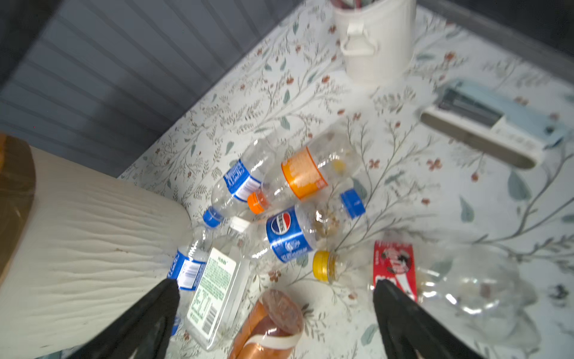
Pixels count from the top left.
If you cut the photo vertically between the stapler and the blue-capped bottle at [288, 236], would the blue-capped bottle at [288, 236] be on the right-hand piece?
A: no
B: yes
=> A
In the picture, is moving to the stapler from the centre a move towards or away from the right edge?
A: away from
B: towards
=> B
